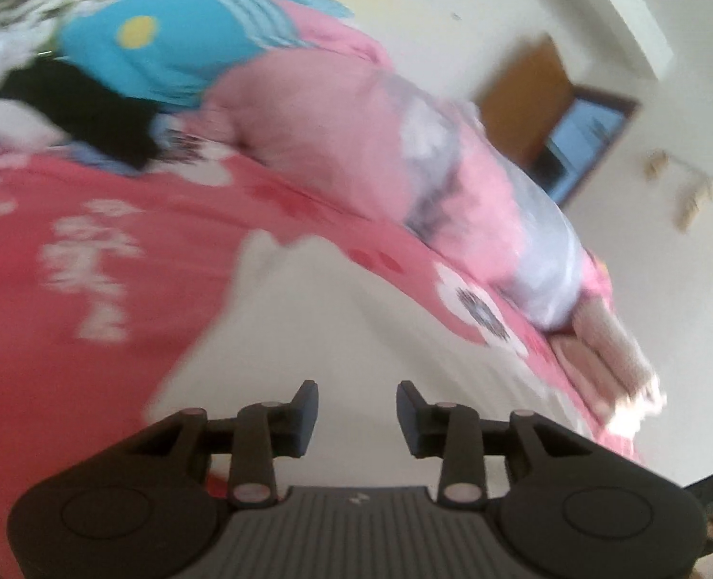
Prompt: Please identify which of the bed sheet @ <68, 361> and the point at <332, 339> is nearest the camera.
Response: the bed sheet @ <68, 361>

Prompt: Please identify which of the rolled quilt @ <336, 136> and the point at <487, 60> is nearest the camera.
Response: the rolled quilt @ <336, 136>

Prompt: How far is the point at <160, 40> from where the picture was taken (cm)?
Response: 35.4 cm

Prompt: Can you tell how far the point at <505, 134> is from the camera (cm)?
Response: 232.3 cm

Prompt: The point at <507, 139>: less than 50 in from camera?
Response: no

